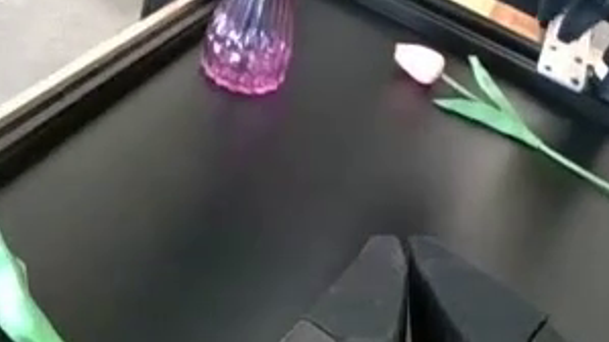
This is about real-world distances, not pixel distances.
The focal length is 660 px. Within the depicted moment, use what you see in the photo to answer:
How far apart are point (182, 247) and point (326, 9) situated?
1.121 feet

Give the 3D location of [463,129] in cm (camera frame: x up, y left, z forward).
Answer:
(3.6, -13.8, 56.4)

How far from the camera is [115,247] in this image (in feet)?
1.245

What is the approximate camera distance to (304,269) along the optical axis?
404 millimetres

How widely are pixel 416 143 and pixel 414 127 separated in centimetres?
2.1

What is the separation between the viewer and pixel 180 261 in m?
0.384

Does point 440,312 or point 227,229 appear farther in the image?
point 227,229

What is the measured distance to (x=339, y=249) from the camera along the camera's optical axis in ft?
1.392

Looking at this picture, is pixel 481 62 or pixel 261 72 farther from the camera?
pixel 481 62

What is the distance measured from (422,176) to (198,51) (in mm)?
205

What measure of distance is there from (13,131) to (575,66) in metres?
0.537

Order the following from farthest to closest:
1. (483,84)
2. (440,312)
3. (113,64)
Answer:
1. (483,84)
2. (113,64)
3. (440,312)

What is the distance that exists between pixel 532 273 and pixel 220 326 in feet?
0.745

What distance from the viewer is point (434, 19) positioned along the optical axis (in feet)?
2.201

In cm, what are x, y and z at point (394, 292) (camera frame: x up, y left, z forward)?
(-1.5, -1.1, 8.1)

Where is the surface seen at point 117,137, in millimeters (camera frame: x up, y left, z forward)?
(22, 122, 442)

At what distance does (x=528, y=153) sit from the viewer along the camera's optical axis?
1.849 ft

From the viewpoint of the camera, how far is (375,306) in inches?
3.04

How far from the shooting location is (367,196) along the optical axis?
0.467 metres

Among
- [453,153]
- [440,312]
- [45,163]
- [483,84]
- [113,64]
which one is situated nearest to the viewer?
[440,312]

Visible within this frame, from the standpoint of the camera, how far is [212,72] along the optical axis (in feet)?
1.678

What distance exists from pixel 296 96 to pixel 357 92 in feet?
0.193
